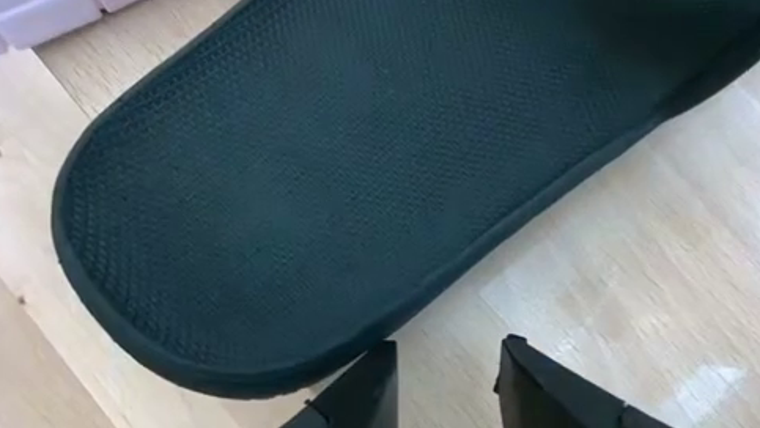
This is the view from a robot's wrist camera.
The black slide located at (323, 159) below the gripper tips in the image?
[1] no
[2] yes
[1]
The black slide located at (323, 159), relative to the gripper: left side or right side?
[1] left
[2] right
[1]
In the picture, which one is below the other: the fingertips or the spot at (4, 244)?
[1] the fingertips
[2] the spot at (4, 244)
[1]
